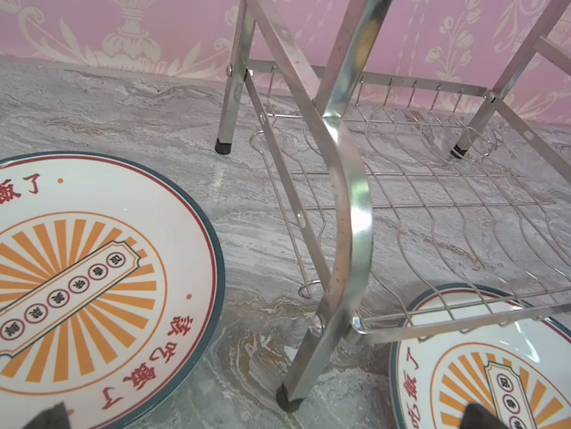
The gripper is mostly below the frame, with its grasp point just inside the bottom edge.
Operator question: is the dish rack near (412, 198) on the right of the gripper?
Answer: Yes.
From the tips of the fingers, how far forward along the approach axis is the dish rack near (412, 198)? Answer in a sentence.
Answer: The remaining forward travel before the fingers are even with the dish rack near (412, 198) is 32.1 cm.
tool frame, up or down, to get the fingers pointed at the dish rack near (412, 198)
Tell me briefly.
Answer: Go down.
